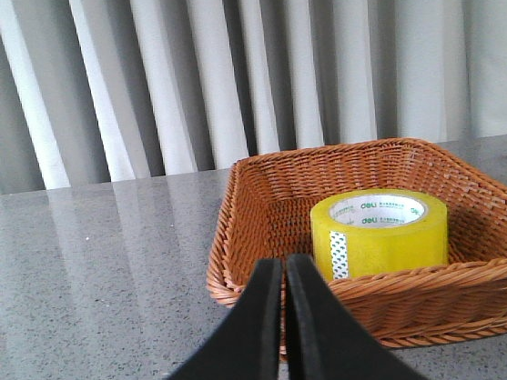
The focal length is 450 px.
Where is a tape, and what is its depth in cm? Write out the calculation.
Location: (369, 232)
Opposite edges: (312, 238), (446, 223)
Size in the image = √((446 − 312)² + (238 − 223)²) = 135 px
Physical size ≈ 10.2 cm
Depth = focal length × physical size ÷ size in the image = 450 × 10.2 ÷ 135 = 34.0 cm
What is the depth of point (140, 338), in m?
0.336
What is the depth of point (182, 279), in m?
0.413
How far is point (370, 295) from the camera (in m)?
0.253
